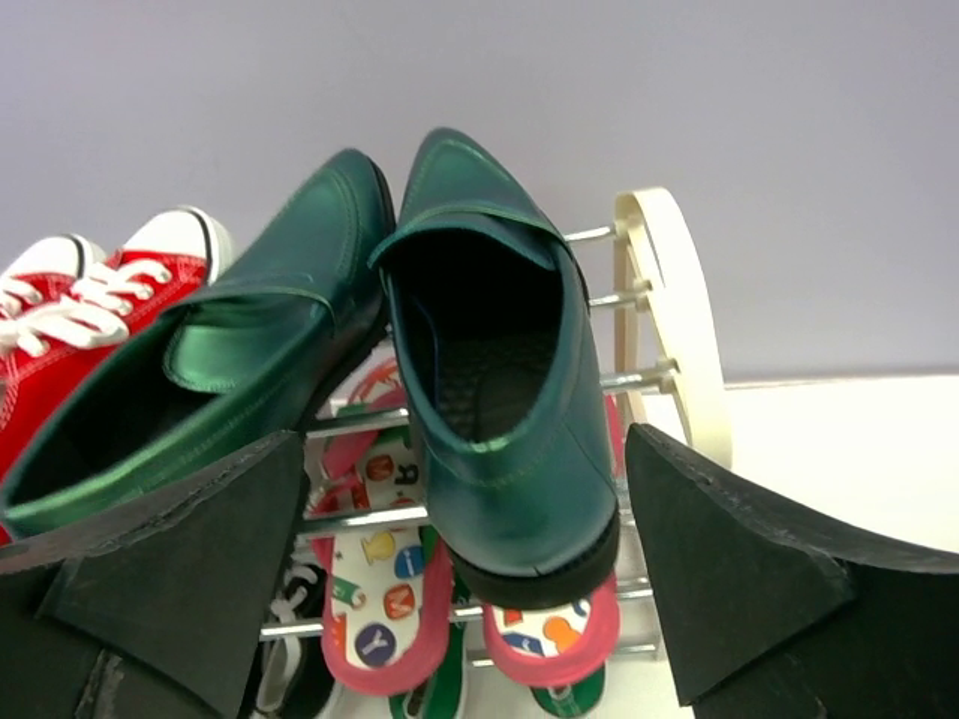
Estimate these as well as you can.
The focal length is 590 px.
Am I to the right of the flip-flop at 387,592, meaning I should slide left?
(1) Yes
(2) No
1
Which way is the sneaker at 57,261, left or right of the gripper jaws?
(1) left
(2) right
1
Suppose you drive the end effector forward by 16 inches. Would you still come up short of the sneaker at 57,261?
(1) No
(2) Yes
1
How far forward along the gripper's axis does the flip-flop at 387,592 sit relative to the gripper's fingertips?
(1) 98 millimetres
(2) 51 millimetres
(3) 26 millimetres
2
